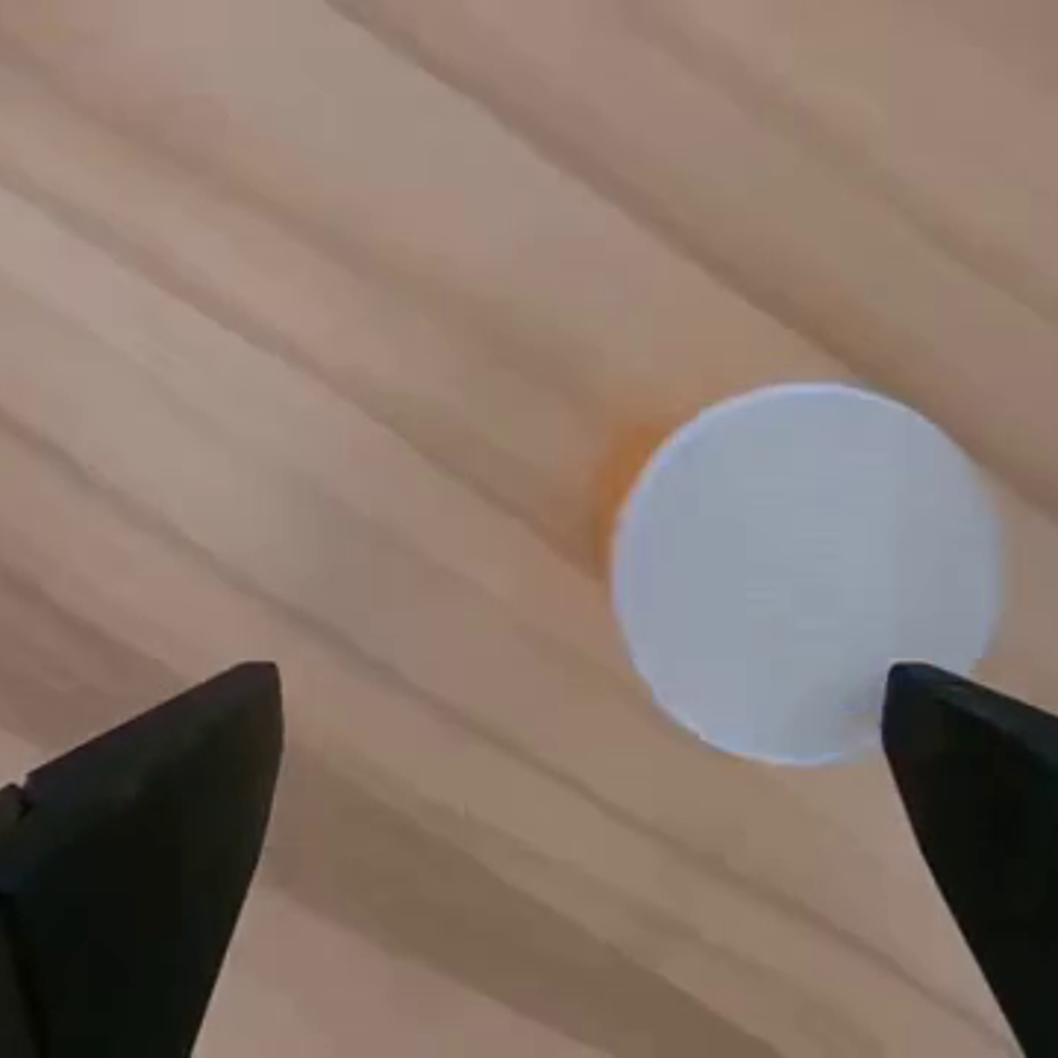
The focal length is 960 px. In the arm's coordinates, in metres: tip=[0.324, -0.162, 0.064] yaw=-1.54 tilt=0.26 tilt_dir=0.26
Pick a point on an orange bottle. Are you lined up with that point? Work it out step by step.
Orange bottle: pixel (806, 574)
Where the gripper would land: (582, 596)
Offset right in the image ≈ 0.025 m
Offset up in the image ≈ 0.013 m
Image right, in the arm's axes = (cos(yaw), sin(yaw)) = (cos(-1.54), sin(-1.54)) = (0.031, -1.000)
Image up, in the arm's axes = (-sin(yaw), cos(yaw)) = (1.000, 0.031)
Move = offset right × image right + offset up × image up = 0.025 × (0.031, -1.000) + 0.013 × (1.000, 0.031) = (0.014, -0.025) m
New position = tip + move = (0.324, -0.162) + (0.014, -0.025) = (0.338, -0.187) m
Length of the move = √(0.014² + (-0.025)²) = 0.029 m
Lined up (within 0.02 m)? 0.029 ≥ 0.02, so no
